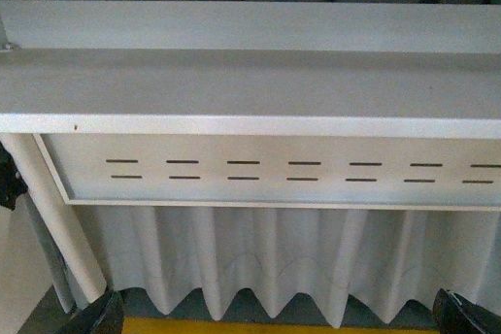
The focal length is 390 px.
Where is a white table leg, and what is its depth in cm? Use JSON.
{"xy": [55, 217], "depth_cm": 56.6}
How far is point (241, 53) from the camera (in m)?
0.54
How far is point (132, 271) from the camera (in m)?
0.80
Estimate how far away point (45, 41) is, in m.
0.52
